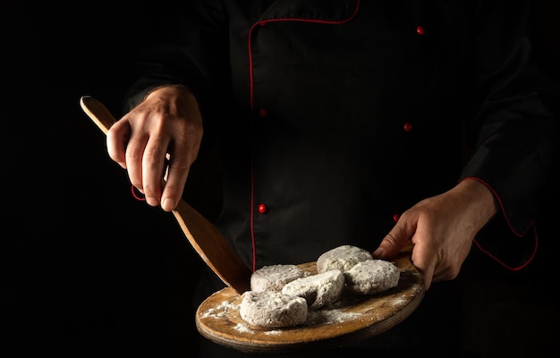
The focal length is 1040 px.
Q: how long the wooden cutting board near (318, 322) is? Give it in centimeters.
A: 24.3
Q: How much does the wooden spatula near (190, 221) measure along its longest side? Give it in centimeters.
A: 30.7
